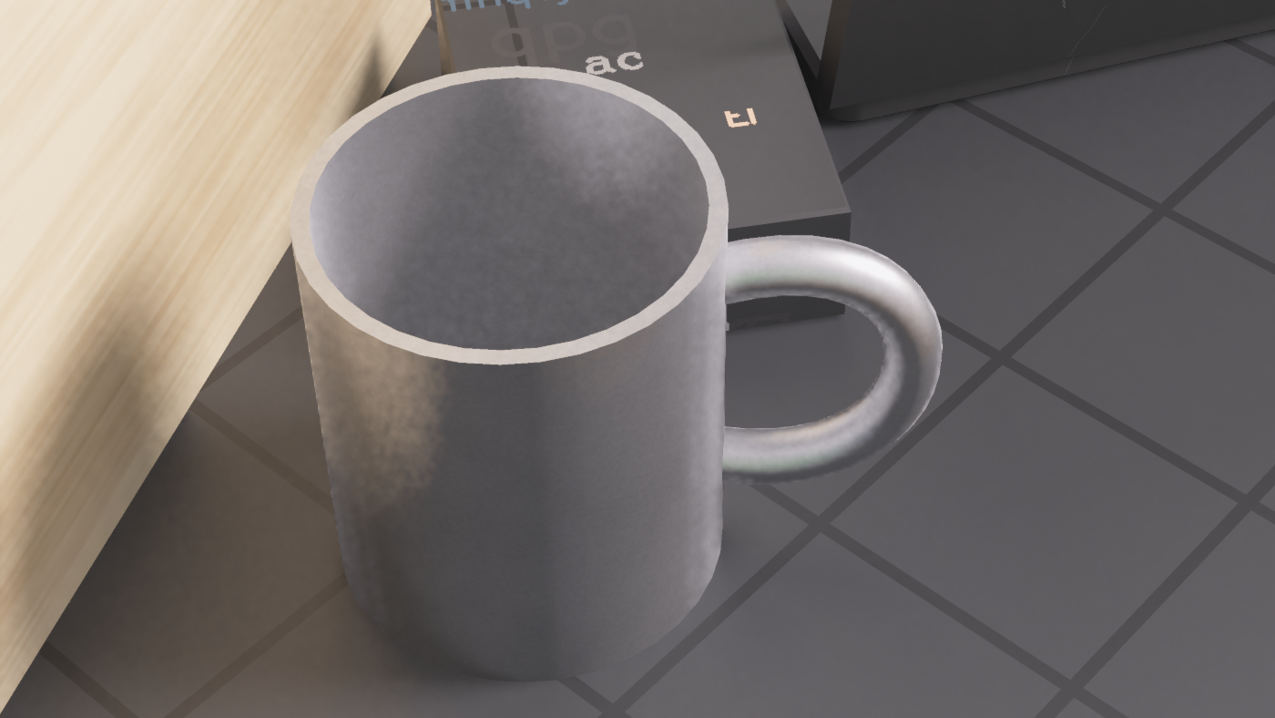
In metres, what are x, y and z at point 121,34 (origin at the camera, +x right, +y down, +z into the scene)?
(-0.086, -0.054, 0.415)

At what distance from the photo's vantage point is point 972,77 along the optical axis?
1.735ft

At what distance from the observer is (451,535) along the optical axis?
40.5cm

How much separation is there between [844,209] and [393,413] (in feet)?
0.389

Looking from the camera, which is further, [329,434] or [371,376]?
[329,434]

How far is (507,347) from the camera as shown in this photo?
46.7 cm

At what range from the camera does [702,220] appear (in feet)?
1.344

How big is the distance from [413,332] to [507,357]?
81mm

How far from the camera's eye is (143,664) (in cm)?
43.5

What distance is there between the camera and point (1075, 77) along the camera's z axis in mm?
541

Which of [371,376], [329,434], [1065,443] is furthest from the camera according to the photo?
[1065,443]

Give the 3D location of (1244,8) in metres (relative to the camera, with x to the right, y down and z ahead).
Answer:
(0.131, -0.076, 0.538)

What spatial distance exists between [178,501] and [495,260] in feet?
0.245

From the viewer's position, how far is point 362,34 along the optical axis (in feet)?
1.710

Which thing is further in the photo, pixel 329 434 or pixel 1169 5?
pixel 1169 5

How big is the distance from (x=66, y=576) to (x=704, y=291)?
0.133m

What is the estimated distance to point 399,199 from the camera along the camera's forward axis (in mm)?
429

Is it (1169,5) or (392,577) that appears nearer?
(392,577)

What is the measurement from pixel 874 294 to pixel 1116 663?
0.268ft

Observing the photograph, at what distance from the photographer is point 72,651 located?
1.434 feet

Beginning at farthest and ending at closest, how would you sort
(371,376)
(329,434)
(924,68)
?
(924,68), (329,434), (371,376)

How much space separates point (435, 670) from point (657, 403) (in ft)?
0.238

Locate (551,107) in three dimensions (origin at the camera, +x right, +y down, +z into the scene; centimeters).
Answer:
(-1.5, -4.3, 42.4)
